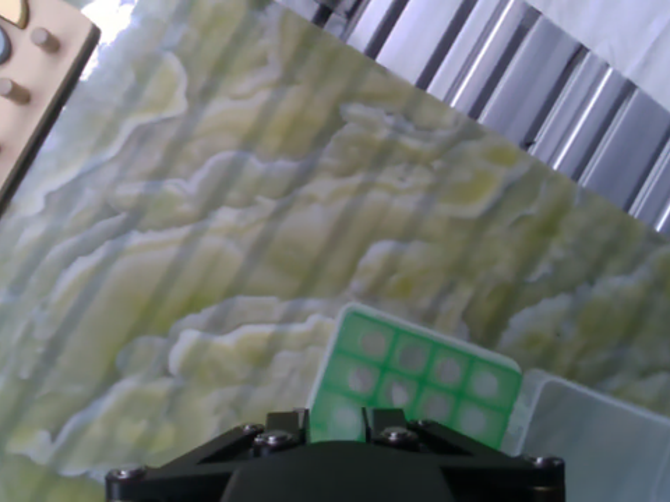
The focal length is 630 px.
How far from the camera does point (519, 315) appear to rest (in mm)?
412

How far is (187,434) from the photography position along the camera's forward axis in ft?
1.341

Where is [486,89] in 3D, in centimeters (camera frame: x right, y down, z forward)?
(10.0, -10.7, 41.5)

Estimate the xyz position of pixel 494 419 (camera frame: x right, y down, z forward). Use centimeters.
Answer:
(7.0, 7.4, 27.6)

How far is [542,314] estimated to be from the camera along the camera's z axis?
0.412 metres

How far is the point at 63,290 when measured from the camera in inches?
16.07

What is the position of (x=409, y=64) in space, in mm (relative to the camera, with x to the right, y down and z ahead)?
(49, -123, 415)

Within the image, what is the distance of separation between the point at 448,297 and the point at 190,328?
0.553ft

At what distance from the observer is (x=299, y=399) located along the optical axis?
0.410 meters

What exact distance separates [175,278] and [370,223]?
13.1 cm

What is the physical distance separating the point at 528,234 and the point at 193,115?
0.761 feet

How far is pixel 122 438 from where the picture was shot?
40.8cm

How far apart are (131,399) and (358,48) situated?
271 mm

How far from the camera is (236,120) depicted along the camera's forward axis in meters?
0.410

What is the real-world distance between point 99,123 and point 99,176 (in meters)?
0.034

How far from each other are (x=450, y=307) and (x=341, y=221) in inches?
3.58

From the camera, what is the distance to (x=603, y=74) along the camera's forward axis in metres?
0.416

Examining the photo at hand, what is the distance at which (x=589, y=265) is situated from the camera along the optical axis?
0.412 metres
